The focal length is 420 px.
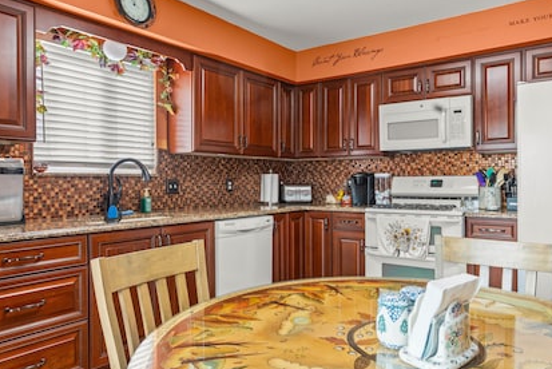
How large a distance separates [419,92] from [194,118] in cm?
194

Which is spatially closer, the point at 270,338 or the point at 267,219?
the point at 270,338

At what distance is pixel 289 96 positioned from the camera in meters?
4.38

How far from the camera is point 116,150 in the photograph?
321 cm

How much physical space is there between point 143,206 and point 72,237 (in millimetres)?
988

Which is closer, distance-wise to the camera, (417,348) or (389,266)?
(417,348)

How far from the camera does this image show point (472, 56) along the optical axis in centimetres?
340

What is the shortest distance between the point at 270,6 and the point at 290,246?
79.6 inches

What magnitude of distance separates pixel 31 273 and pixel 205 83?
1.94 metres

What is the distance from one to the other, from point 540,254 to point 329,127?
2.85 m

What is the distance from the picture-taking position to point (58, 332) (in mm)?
2233

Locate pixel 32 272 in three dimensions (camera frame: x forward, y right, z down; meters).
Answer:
(2.13, -1.20, 0.44)

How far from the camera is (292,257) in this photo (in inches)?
151

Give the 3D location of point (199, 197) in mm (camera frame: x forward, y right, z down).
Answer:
(3813, -679, 116)

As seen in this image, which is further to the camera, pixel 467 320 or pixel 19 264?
pixel 19 264

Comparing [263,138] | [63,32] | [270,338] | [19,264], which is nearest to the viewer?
[270,338]

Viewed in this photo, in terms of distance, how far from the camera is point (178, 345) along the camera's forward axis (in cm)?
98

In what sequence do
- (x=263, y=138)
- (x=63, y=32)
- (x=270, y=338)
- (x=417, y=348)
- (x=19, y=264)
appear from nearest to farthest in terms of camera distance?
(x=417, y=348), (x=270, y=338), (x=19, y=264), (x=63, y=32), (x=263, y=138)

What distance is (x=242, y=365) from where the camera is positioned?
2.85 ft

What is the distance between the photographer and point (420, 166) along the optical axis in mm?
3856

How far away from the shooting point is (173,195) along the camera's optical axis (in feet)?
11.7

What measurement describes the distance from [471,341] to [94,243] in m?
2.01

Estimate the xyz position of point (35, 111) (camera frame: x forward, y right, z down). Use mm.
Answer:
(2414, -1338, -404)
